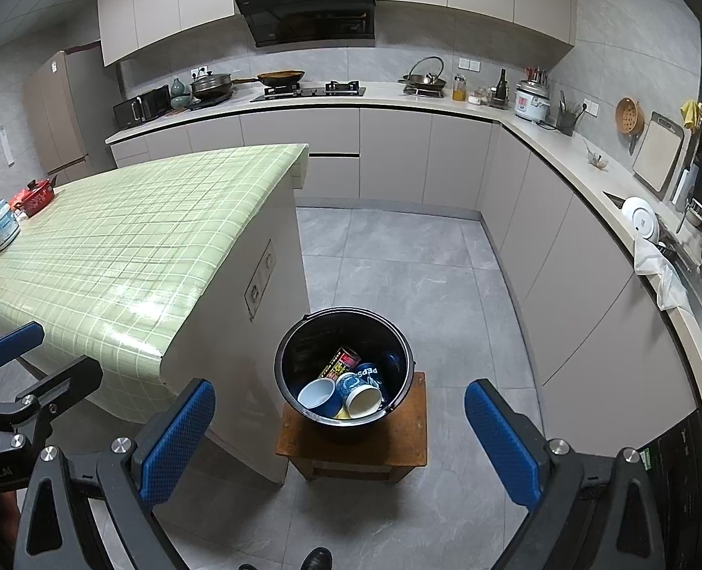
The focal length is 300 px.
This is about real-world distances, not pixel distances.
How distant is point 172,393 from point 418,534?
955 millimetres

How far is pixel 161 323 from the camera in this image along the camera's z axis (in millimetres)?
310

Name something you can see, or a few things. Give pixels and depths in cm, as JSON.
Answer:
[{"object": "black bucket", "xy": [343, 366], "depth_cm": 60.4}]

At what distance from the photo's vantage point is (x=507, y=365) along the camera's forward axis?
1223mm

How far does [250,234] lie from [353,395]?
362mm

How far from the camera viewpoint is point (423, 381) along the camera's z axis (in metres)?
0.728

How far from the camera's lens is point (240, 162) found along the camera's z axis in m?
0.657

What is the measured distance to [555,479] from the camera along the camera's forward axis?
0.055 metres

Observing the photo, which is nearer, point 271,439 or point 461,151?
point 271,439

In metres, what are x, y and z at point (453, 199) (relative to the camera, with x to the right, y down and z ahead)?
(0.711, -0.597, 1.949)

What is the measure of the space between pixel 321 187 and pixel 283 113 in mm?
589

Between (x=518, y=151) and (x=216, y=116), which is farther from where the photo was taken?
(x=216, y=116)

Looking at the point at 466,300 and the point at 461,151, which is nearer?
the point at 466,300

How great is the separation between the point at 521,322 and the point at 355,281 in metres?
0.897

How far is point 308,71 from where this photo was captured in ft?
6.091

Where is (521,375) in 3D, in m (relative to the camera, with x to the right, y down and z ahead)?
(0.788, 0.407, 1.181)

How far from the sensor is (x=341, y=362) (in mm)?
607

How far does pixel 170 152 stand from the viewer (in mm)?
1811
